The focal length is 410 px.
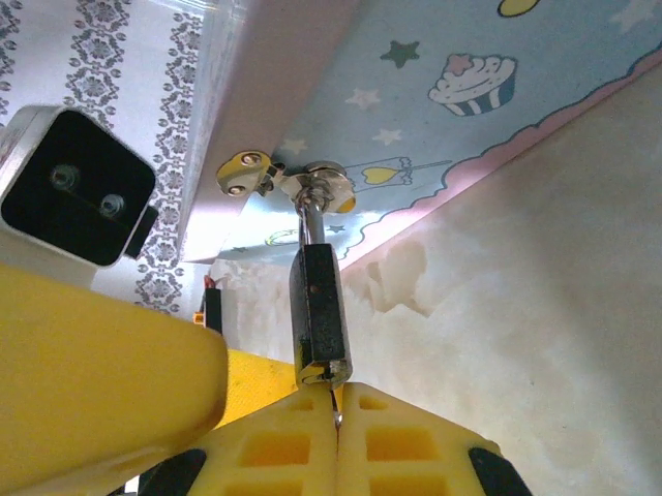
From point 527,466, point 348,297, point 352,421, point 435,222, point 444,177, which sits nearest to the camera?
point 352,421

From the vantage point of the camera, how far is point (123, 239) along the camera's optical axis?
15.2 cm

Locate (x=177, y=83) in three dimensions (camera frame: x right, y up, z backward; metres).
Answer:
(-0.254, 0.280, -0.668)

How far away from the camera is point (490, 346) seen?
0.351ft

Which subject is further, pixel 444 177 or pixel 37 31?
pixel 37 31

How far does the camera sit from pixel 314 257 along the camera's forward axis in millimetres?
98

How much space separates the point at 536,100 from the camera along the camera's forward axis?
0.084 meters

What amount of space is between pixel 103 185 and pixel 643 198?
0.155 metres

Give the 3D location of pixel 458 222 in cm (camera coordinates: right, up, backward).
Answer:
(3.9, 0.9, -12.5)

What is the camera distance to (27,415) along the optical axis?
0.049m

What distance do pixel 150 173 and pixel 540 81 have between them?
0.446 feet

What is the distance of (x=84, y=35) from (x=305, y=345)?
72.9cm

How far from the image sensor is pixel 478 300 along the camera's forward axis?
0.113 metres

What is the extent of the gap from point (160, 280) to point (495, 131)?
2.141 ft

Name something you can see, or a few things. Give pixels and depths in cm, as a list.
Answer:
- pale-blue tin [464, 103]: 8.3 cm
- padlock [318, 310]: 9.1 cm

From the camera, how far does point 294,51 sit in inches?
2.70

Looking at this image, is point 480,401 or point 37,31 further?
point 37,31

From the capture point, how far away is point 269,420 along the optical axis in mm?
73
